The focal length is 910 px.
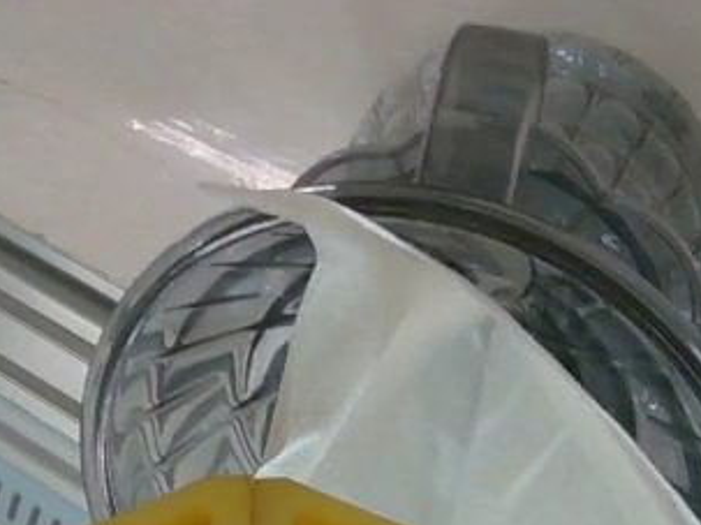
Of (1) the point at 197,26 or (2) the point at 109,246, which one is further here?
(2) the point at 109,246

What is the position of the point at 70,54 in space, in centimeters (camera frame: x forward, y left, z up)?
(32.1, 10.3, 7.6)

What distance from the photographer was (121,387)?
0.477ft

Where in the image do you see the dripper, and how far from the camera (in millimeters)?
[170, 348], 146 millimeters

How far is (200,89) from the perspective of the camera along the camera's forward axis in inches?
12.27

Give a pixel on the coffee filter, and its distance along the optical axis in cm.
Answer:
(503,431), 12.2 cm

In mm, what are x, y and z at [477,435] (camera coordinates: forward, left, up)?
(122, -16, -22)

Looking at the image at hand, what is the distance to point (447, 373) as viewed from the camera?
121 mm

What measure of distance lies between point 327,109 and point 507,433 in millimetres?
196

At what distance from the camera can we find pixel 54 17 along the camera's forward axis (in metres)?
0.318

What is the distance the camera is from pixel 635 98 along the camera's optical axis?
0.254 m

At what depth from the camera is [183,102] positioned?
12.42 inches

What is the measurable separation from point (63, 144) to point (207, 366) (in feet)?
0.704

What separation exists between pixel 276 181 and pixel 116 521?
24.2 cm

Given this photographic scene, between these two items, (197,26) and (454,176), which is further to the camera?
(197,26)

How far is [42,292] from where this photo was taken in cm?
36.3

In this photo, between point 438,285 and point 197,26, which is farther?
point 197,26

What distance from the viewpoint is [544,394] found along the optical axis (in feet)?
0.397

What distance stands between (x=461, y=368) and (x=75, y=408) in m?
0.292
